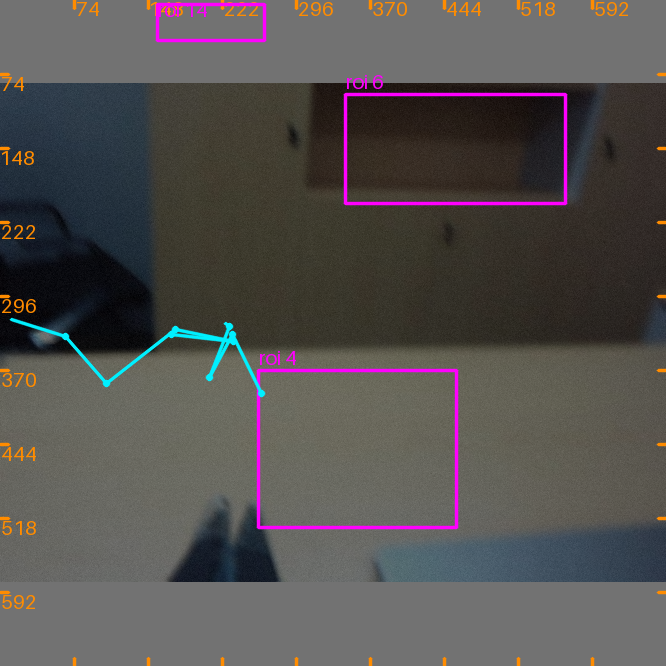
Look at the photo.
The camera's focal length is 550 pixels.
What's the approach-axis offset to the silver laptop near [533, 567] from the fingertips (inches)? about 7.9 inches
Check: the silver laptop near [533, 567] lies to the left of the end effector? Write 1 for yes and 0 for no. 0
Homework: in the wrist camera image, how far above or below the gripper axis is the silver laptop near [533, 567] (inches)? down 11.2 inches
